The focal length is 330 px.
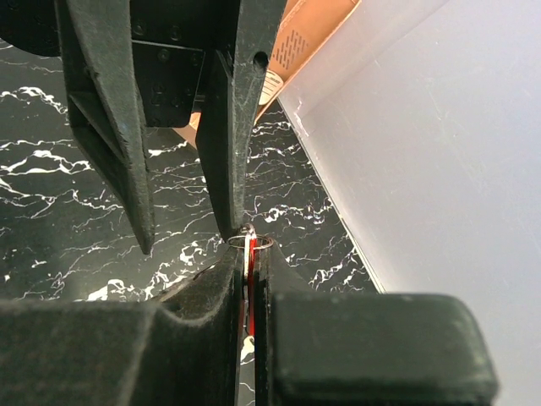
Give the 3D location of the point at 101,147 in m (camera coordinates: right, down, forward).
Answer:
(-0.080, -0.028, 0.156)

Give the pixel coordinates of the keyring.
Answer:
[264,243]

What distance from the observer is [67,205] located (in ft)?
1.53

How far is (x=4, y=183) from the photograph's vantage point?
0.43 metres

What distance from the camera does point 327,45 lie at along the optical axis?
726 mm

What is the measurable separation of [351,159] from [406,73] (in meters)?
0.21

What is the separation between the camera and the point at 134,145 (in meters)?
0.13

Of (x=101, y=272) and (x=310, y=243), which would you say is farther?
(x=310, y=243)

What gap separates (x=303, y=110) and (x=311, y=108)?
0.087 feet

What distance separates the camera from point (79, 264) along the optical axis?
0.45 m

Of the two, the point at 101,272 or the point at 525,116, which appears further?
the point at 525,116

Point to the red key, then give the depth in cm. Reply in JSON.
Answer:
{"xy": [250, 258], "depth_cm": 12.7}

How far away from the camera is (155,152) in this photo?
57.5 cm

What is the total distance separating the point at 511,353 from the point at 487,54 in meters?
0.55

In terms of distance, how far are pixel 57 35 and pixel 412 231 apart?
0.68 m

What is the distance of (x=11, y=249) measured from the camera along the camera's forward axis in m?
0.41

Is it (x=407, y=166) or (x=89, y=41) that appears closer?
(x=89, y=41)

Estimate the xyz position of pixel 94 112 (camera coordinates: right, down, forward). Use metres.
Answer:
(-0.078, -0.041, 0.145)

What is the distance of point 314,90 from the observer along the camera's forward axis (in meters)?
0.78
